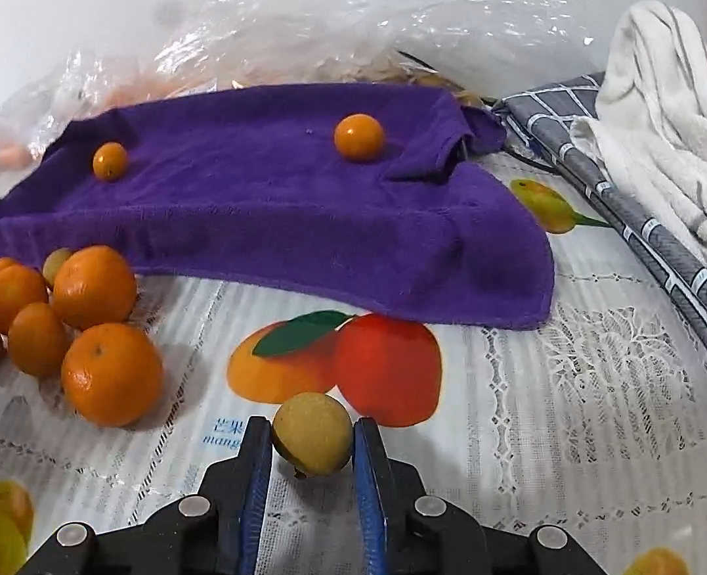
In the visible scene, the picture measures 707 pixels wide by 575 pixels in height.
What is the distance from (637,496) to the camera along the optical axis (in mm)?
104

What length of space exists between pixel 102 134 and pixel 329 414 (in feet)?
1.15

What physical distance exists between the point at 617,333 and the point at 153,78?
45.0cm

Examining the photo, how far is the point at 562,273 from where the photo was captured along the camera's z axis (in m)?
0.19

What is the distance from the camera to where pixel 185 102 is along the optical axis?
0.33 metres

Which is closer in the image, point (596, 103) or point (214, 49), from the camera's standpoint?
point (596, 103)

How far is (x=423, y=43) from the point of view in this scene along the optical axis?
11.29 inches

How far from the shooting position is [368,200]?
8.93 inches

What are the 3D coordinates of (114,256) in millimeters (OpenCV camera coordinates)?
(-107, -16, 160)

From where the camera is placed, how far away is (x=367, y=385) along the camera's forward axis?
5.73 inches

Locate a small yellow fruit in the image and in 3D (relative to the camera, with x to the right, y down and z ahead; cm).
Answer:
(312, 433), at (-1.1, 3.9, 10.4)

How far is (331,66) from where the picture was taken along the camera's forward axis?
33.0cm

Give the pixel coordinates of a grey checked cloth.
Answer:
[698,273]

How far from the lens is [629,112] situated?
0.24 meters

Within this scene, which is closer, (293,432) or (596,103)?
(293,432)

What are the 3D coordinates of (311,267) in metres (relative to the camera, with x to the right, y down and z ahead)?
(-0.018, -0.009, 0.174)

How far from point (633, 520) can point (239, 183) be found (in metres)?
0.27

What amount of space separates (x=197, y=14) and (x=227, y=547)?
486 millimetres

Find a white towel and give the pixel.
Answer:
[698,156]

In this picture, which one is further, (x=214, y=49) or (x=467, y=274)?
(x=214, y=49)
